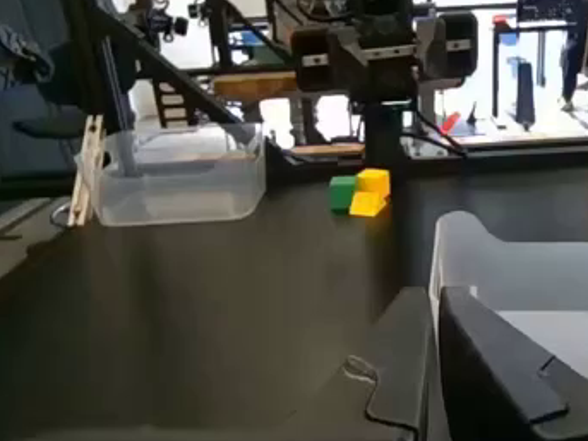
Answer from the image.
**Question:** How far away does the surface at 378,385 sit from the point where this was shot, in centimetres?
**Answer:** 6.6cm

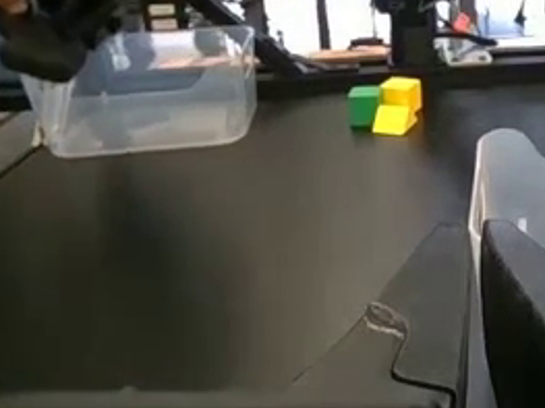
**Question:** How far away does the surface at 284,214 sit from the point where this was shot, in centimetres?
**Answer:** 51.6cm

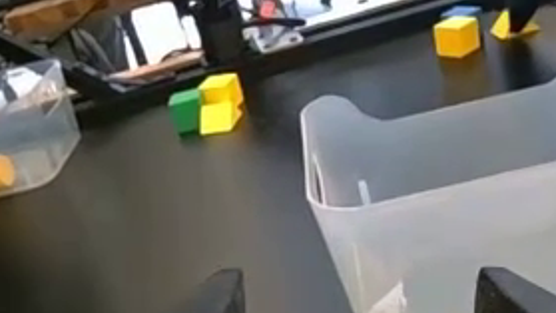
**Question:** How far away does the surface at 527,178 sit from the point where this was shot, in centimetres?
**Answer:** 26.9cm

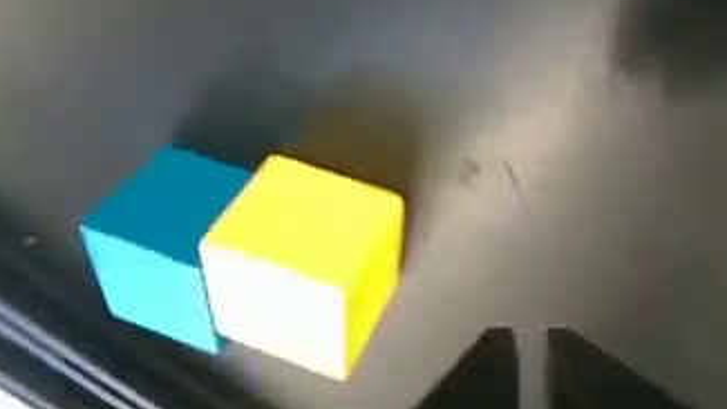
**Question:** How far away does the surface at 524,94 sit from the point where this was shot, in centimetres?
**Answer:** 11.8cm

